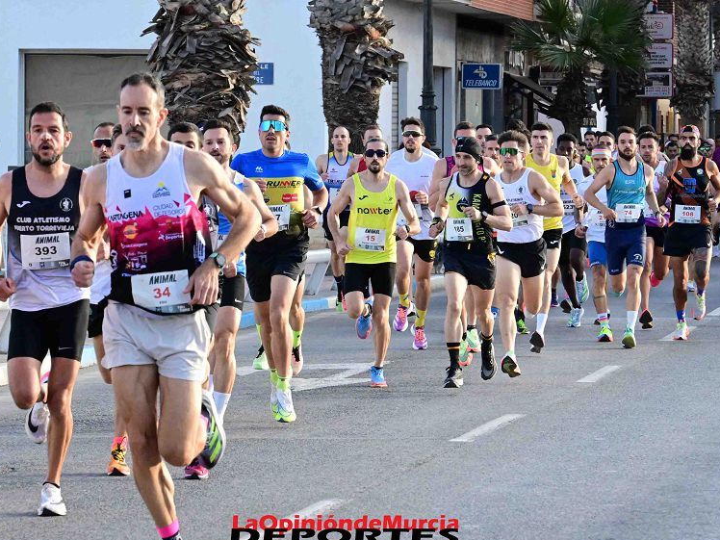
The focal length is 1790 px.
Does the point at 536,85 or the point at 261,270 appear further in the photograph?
the point at 536,85

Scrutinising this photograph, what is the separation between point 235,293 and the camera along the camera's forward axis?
10.7m

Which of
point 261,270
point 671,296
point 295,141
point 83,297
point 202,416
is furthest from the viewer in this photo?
point 295,141

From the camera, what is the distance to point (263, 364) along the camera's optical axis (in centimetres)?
1477

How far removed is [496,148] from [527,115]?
3361 centimetres

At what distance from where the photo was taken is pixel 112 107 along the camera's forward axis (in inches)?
1308

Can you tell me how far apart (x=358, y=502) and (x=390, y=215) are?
5.44 metres

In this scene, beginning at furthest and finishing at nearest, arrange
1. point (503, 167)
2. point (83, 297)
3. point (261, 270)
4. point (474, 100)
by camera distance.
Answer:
1. point (474, 100)
2. point (503, 167)
3. point (261, 270)
4. point (83, 297)

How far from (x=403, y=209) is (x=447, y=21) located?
28.2 m

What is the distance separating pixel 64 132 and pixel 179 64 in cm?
1275

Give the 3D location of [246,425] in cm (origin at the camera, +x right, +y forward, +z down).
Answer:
(-72, 1134, 99)

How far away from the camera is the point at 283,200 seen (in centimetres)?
1217

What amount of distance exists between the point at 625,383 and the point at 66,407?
20.6 feet

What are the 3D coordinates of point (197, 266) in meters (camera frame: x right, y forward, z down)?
(-0.62, 6.81, -0.01)

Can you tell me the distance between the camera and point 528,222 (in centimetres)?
1482

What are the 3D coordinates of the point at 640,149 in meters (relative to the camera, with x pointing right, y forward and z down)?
(3.07, 19.59, -1.31)

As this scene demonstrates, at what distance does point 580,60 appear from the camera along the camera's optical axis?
39.1 meters

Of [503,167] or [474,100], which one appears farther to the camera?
[474,100]

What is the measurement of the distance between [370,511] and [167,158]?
2.21 m

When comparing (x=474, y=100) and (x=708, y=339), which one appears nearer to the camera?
(x=708, y=339)

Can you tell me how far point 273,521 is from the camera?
8.01m

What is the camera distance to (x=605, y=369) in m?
14.7

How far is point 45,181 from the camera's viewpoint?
8.61m
